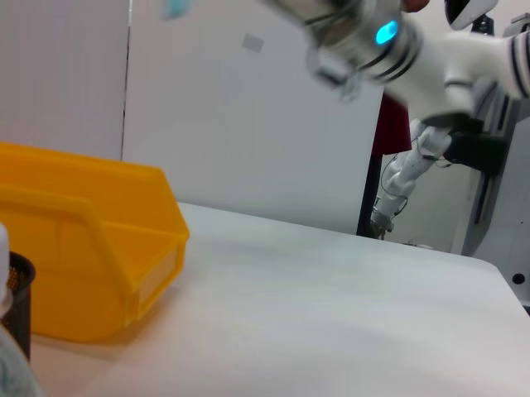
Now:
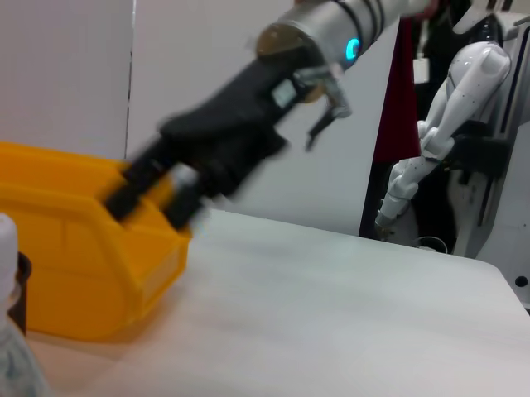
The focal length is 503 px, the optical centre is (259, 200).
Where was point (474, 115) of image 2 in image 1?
[472, 112]
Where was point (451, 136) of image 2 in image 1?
[448, 133]
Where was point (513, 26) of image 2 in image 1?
[511, 24]
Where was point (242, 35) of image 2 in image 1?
[238, 32]
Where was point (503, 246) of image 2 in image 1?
[501, 244]
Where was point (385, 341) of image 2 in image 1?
[384, 340]
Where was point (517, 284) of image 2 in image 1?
[514, 281]
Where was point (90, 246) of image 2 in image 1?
[86, 247]
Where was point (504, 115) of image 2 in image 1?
[501, 112]
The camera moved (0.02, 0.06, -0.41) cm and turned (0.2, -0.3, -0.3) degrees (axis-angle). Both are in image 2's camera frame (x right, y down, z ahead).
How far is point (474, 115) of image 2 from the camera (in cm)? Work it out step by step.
Match in image 1: (472, 112)
Lens distortion: small
Corrected for the turn = (472, 112) rotated by (-0.2, 0.3, 0.3) degrees = (475, 115)
Disparity in x = 475 - 474 = 1 px, too small to triangulate
Estimated depth ~ 186.9 cm
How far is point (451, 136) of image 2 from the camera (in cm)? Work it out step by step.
Match in image 1: (448, 133)
Lens distortion: small
Corrected for the turn = (448, 133) rotated by (-0.2, 0.3, 0.3) degrees = (451, 136)
Disparity in x = 451 - 451 = 0 px, too small to triangulate
Estimated depth ~ 184.7 cm
